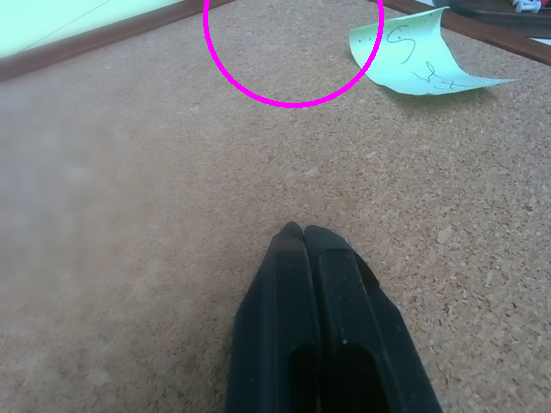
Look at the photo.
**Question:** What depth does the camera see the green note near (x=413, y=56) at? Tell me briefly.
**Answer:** Depth: 17.7 centimetres.

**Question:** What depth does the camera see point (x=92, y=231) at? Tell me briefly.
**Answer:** It's roughly 10.8 centimetres from the lens.

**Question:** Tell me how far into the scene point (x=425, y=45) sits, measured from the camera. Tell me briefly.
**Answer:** That's 18.0 centimetres.

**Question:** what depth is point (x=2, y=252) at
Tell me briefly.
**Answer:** I'd say 10.2 centimetres.

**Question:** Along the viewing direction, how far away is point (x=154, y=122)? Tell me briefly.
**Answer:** About 14.1 centimetres.

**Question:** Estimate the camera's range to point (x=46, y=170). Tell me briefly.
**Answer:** Maybe 12.3 centimetres.

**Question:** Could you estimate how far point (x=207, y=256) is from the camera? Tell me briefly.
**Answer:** Looks like 10.3 centimetres.

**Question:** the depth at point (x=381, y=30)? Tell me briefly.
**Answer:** About 17.8 centimetres.

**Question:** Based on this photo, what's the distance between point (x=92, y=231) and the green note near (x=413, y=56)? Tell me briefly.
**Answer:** I get 17.3 centimetres.

